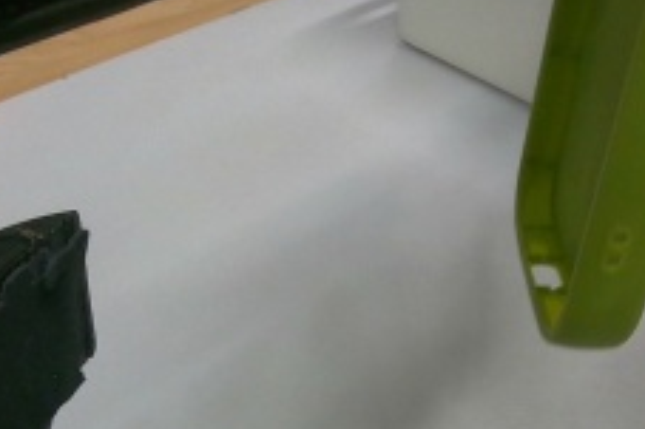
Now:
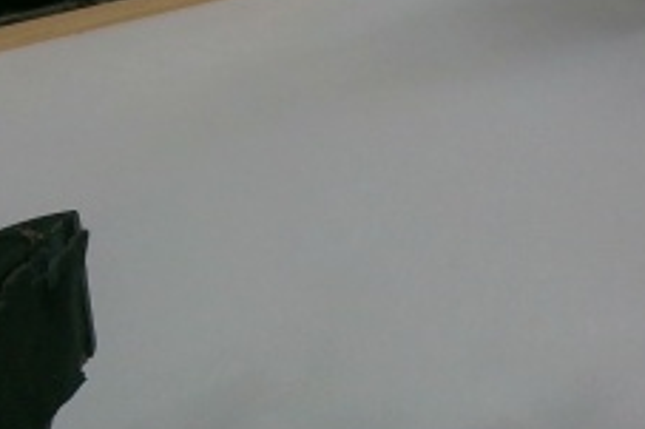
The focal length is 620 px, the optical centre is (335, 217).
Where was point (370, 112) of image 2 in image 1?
hidden
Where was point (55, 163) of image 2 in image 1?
out of view
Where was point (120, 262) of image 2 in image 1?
out of view
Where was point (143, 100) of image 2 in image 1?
out of view
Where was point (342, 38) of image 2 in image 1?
[17, 211]
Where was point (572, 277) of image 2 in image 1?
out of view
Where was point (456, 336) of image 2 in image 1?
out of view
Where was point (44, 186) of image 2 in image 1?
out of view
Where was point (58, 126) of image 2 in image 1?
out of view
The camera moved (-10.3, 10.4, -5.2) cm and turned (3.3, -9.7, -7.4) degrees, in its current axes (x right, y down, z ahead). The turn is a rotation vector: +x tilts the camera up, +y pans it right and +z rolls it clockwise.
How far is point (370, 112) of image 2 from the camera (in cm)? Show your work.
Same point in image 1: hidden, so can't triangulate
Estimated depth ≈ 30.0 cm
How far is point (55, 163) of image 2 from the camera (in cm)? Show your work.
Same point in image 1: out of view, so can't triangulate
Estimated depth ≈ 27.7 cm
